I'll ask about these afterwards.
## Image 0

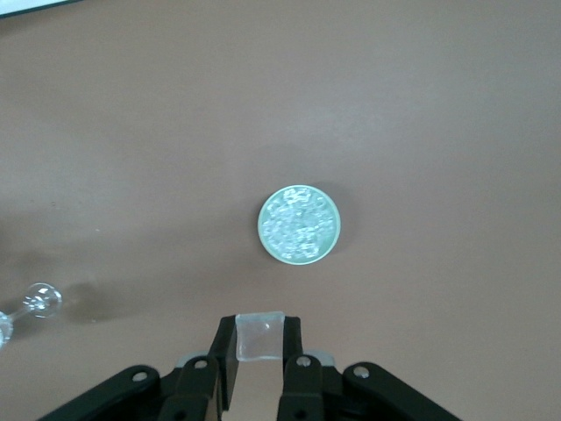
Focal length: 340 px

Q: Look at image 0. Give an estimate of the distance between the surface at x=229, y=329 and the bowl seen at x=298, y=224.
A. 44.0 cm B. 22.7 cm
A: A
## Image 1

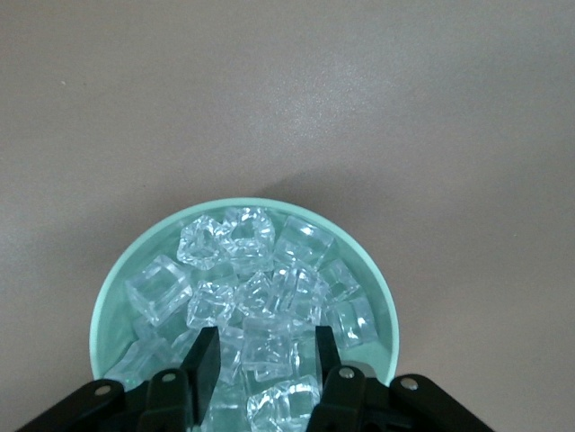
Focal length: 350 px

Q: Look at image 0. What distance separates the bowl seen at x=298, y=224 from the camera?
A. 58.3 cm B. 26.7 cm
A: A
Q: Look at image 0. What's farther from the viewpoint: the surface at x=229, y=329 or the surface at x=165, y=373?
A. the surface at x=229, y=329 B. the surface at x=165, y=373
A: B
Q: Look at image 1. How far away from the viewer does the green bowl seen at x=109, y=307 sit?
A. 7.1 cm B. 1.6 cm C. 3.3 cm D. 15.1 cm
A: D
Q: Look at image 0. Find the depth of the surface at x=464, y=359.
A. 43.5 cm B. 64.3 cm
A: B
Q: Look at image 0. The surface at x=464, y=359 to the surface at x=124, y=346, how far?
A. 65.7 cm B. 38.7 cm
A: A
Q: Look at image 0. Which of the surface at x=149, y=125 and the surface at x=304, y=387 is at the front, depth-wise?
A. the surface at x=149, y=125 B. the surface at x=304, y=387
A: B
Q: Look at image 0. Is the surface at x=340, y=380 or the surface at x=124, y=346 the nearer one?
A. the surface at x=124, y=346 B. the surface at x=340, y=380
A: B
